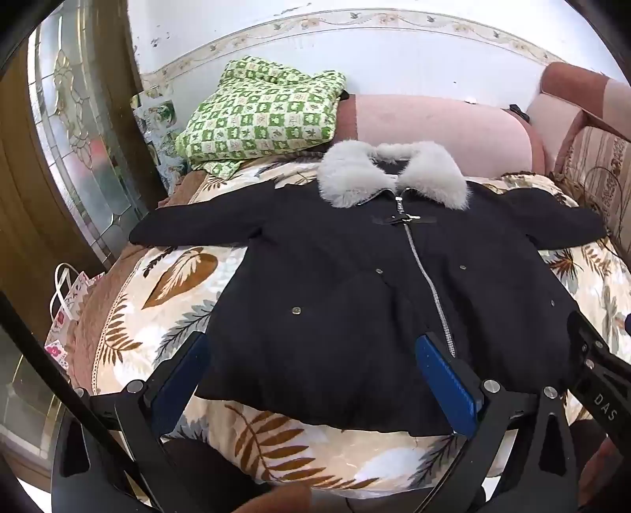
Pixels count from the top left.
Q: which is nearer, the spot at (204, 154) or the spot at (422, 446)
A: The spot at (422, 446)
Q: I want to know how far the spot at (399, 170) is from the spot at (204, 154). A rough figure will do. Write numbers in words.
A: Fifty-eight centimetres
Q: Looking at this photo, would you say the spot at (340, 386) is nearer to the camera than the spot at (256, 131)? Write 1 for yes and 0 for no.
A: 1
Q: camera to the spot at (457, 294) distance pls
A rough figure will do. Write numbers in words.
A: Twenty-seven centimetres
